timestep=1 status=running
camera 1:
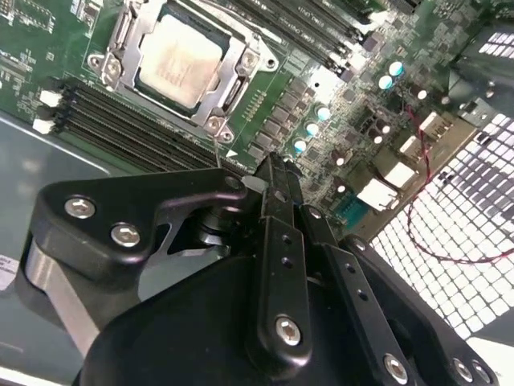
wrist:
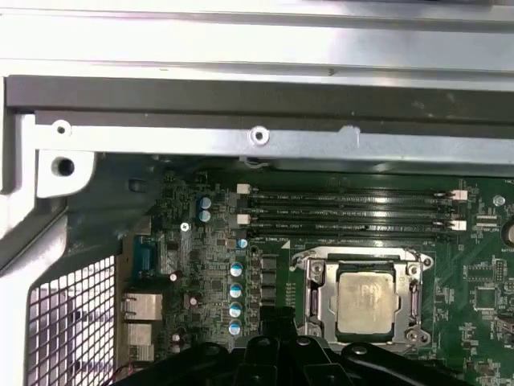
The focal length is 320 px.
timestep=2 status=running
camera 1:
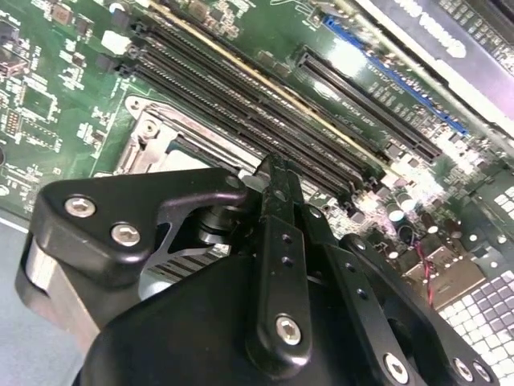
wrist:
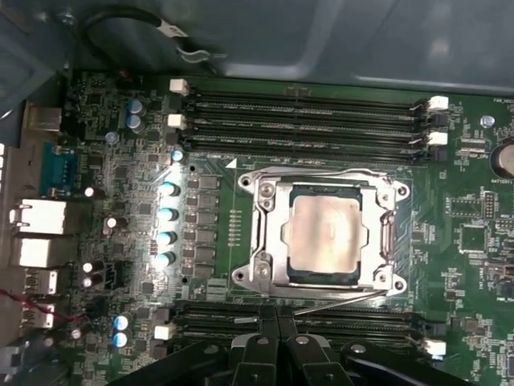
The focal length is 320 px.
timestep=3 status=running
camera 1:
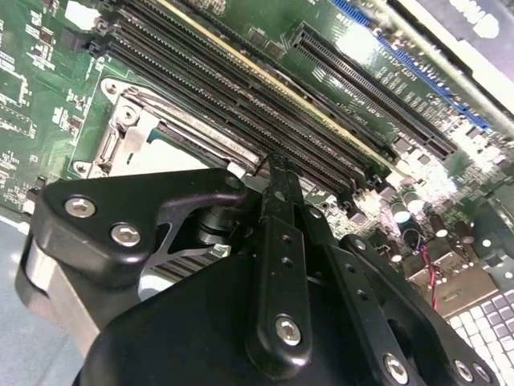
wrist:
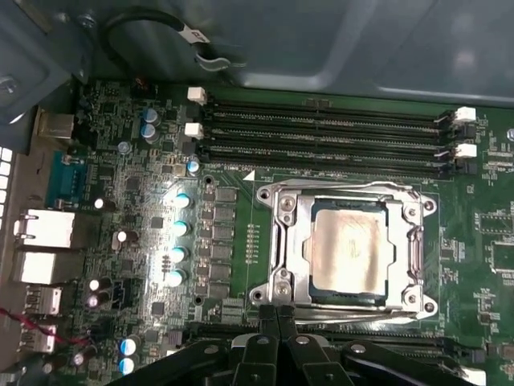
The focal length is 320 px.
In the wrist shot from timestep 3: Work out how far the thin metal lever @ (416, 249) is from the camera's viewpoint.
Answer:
The thin metal lever @ (416, 249) has a depth from the camera of 17.3 centimetres.
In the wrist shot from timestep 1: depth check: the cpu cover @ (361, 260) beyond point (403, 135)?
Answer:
Yes.
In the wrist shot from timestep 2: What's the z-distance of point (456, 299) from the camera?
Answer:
Point (456, 299) appears at a camera distance of 18.8 centimetres.
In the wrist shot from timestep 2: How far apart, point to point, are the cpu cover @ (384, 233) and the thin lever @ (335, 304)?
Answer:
The cpu cover @ (384, 233) and the thin lever @ (335, 304) are 5.0 centimetres apart.
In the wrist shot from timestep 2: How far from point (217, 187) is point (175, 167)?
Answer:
Point (175, 167) and point (217, 187) sit about 2.8 centimetres from each other.
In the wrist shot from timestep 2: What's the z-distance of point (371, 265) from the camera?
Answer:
Looking through the camera, point (371, 265) is about 18.2 centimetres away.
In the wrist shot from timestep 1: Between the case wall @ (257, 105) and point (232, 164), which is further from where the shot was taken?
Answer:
Of the pair point (232, 164) and the case wall @ (257, 105), the one farther out is point (232, 164).
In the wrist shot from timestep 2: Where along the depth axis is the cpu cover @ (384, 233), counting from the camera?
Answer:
Measured from the camera, the cpu cover @ (384, 233) is 18.4 centimetres away.
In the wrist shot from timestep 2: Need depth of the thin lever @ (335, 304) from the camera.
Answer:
Relative to the camera, the thin lever @ (335, 304) sits at a depth of 18.5 centimetres.
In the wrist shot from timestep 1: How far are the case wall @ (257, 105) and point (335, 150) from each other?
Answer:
The case wall @ (257, 105) and point (335, 150) are 2.3 centimetres apart.
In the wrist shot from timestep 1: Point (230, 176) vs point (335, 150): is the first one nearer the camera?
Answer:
No.
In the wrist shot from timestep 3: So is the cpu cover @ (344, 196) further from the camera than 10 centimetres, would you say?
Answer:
Yes.
